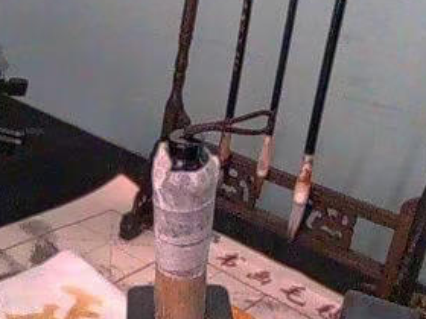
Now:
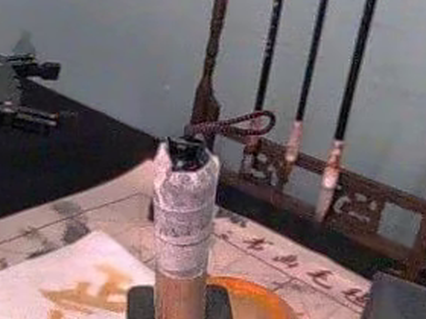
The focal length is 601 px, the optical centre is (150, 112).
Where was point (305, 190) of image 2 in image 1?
[276, 205]
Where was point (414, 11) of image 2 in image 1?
[382, 23]
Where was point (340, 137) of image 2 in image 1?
[310, 151]
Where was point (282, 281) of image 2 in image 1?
[254, 299]
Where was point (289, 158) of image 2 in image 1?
[260, 173]
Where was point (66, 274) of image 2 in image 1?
[32, 297]
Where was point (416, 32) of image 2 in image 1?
[384, 44]
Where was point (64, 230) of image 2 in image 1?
[32, 250]
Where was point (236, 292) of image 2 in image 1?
hidden
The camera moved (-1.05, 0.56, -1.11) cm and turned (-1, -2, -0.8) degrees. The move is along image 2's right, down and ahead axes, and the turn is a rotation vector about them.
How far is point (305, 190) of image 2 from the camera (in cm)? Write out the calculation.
Match in image 1: (276, 205)
Lens distortion: small
With the camera's turn undone = (276, 205) rotated by (1, 2, 0.8) degrees = (296, 197)
Parallax in x = 296 − 305 = -9 px, too small to triangulate
Depth by eye ≈ 69.9 cm
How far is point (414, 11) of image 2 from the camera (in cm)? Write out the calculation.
Match in image 1: (382, 23)
Lens distortion: small
With the camera's turn undone = (382, 23) rotated by (1, 2, 0.8) degrees = (408, 14)
Parallax in x = 408 − 414 = -6 px, too small to triangulate
Depth by eye ≈ 58.0 cm
